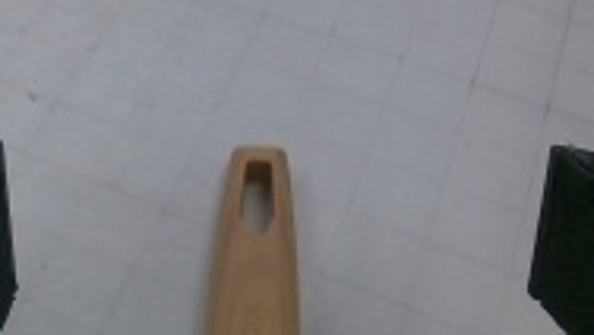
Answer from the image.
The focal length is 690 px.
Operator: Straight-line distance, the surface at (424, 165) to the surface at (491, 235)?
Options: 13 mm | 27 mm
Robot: 27 mm
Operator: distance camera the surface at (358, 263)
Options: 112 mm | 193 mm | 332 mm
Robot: 193 mm
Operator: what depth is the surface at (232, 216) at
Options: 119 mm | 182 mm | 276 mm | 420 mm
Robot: 182 mm
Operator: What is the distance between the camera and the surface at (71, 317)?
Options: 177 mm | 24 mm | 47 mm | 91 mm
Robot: 177 mm
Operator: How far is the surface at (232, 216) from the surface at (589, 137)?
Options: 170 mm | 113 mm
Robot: 113 mm
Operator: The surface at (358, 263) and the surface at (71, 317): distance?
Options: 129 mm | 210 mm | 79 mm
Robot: 79 mm
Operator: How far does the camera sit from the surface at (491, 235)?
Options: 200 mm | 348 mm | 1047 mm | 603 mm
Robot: 200 mm
